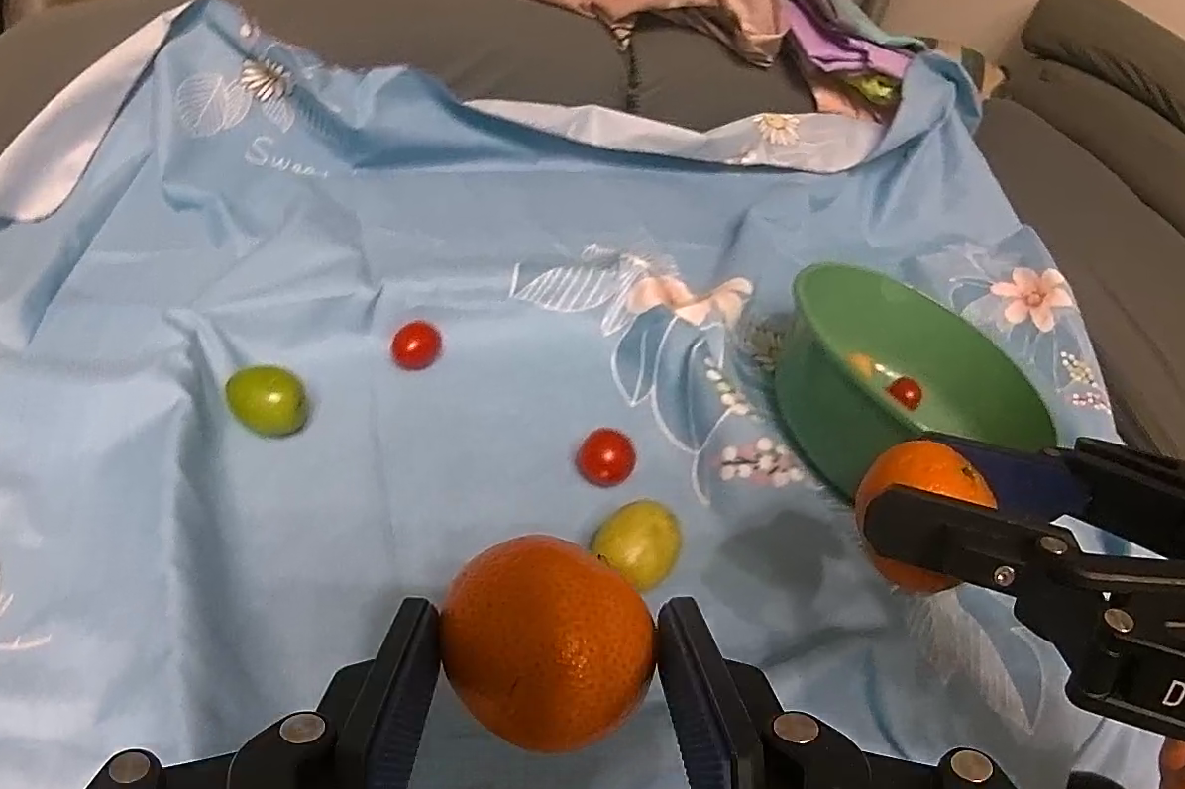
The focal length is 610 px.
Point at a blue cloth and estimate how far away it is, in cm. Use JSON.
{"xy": [42, 565], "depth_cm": 19.6}
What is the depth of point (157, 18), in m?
0.36
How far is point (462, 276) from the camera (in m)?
0.35
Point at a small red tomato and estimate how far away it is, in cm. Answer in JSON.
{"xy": [603, 458], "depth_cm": 28.6}
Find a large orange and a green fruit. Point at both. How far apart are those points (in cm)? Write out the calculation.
Large orange: at (548, 641), depth: about 10.0 cm
Green fruit: at (642, 539), depth: about 24.1 cm
Difference across the image: about 3.6 cm
Depth difference = 24.1 - 10.0 = 14.1 cm
Straight-line distance = sqrt(difference across the image^2 + depth difference^2) = sqrt(3.6^2 + 14.1^2) = 14.6 cm
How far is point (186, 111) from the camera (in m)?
0.40
